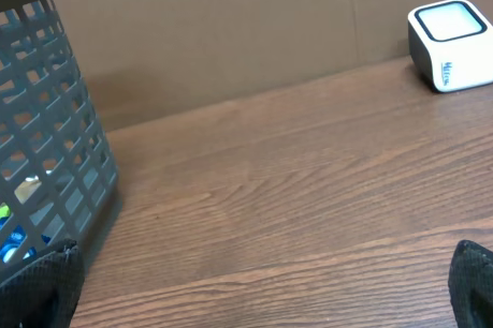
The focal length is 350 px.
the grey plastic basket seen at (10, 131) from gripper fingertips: 258 mm
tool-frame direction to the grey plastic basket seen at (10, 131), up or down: down
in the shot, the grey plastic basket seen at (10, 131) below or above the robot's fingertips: above
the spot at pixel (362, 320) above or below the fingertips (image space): below
